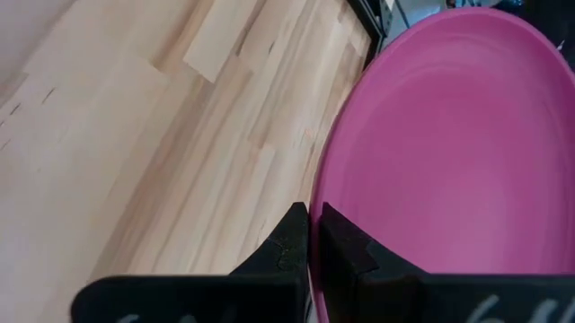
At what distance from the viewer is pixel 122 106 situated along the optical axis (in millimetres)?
259

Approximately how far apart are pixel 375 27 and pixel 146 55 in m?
0.458

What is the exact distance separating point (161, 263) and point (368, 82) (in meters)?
0.264

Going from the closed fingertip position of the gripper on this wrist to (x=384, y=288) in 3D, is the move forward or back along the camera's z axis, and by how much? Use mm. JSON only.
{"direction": "back", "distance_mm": 61}

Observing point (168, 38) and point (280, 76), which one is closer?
point (168, 38)

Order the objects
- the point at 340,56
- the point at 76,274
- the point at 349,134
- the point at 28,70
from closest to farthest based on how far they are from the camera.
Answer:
the point at 349,134, the point at 28,70, the point at 76,274, the point at 340,56

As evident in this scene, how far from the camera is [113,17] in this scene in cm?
25.3

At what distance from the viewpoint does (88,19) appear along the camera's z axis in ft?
0.786

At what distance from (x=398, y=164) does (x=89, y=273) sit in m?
0.258

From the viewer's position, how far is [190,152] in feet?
1.006

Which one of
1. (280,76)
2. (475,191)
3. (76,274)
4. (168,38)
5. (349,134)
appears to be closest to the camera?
(349,134)

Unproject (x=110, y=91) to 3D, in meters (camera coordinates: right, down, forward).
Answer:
(-0.153, -0.062, 0.252)

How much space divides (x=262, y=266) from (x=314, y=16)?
0.472 m

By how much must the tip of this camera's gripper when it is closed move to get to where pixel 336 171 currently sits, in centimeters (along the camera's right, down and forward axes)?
(1.0, -1.5, 0.9)

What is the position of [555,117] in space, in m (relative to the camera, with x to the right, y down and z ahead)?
(0.155, -0.026, 0.165)

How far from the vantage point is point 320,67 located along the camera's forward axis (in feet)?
1.537

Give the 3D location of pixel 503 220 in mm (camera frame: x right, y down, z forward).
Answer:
(125, 33, 165)

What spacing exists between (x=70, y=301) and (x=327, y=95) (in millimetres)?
415

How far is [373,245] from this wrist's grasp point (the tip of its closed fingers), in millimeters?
40

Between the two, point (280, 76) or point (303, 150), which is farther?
point (303, 150)

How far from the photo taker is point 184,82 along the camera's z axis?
0.988ft

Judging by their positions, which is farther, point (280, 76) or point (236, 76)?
point (280, 76)

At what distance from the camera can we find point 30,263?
0.703 ft

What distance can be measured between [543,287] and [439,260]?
0.425 feet

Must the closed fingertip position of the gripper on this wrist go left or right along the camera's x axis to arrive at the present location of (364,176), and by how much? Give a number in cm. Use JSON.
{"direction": "right", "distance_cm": 2.4}

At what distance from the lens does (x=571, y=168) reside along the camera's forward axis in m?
0.173

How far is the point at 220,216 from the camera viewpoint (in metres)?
0.334
